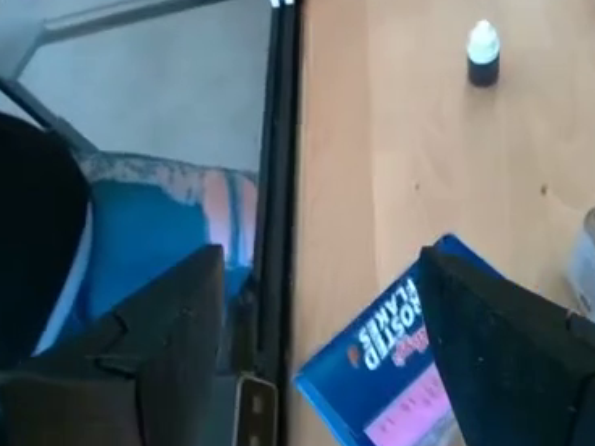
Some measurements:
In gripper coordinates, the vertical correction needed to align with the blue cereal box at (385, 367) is 56 millimeters down.
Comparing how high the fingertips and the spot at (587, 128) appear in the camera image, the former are lower.
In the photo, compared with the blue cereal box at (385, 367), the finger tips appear higher.
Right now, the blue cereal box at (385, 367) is 70 millimeters from the gripper tips.
